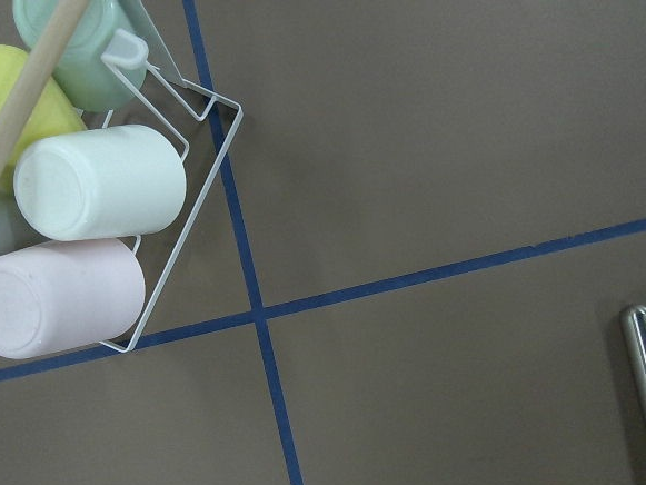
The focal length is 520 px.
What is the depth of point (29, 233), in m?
0.314
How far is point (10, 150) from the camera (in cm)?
27.9
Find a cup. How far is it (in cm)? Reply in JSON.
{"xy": [49, 297], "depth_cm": 27.7}
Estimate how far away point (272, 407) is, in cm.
42.7
